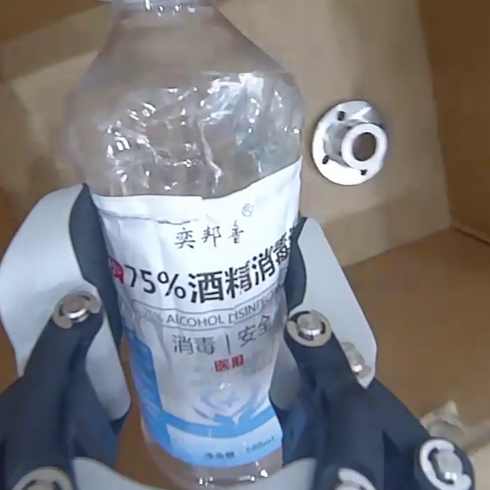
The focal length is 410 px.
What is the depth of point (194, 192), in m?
0.097
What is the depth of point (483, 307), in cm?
23.4
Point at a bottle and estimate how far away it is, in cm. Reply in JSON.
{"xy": [185, 121], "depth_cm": 9.3}
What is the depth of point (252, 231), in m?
0.104
